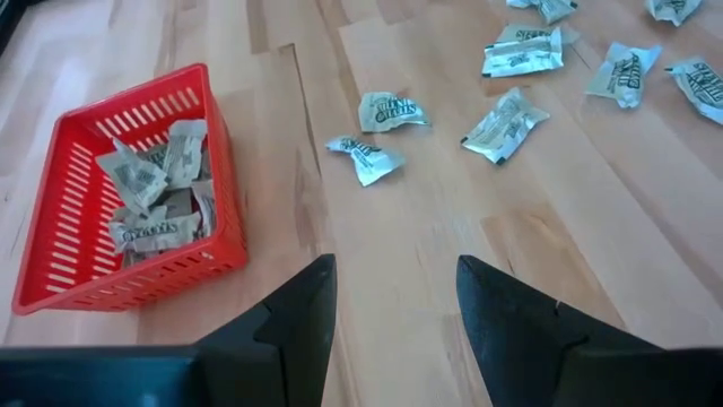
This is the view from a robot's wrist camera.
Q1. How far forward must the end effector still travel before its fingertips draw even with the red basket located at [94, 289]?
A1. 5.6 cm

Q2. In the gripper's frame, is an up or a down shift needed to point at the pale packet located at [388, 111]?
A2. up

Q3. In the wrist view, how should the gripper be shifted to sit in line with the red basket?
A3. 14.3 cm left and 4.4 cm down

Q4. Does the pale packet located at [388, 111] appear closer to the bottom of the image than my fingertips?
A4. no

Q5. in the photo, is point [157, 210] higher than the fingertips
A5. yes

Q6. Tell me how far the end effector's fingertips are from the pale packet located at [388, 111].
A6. 17.9 cm

